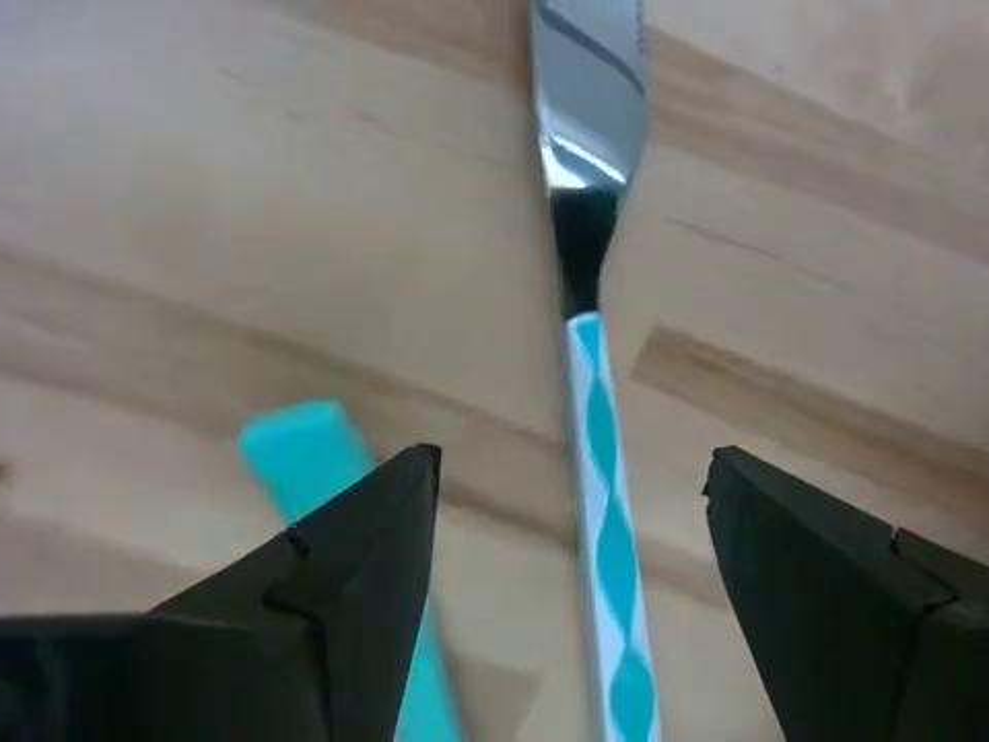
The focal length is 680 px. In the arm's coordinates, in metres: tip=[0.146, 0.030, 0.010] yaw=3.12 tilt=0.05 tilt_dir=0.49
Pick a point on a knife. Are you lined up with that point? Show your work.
Knife: at (594, 392)
Spot straight below the gripper: (585, 430)
Offset right in the picture ~ 0.002 m
Offset up in the picture ~ 0.008 m
Picture right, in the arm's axes = (cos(yaw), sin(yaw)) = (cos(3.12), sin(3.12)) = (-1.000, 0.022)
Picture up, in the arm's axes = (-sin(yaw), cos(yaw)) = (-0.022, -1.000)
Move = offset right * picture right + offset up * picture up = 0.002 * (-1.000, 0.022) + 0.008 * (-0.022, -1.000) = (-0.002, -0.008) m
Goal = tip + move = (0.146, 0.030) + (-0.002, -0.008) = (0.144, 0.022) m
Length of the move = sqrt((-0.002)**2 + (-0.008)**2) = 0.008 m
Lined up (within 0.02 m)? 0.008 < 0.02, so yes
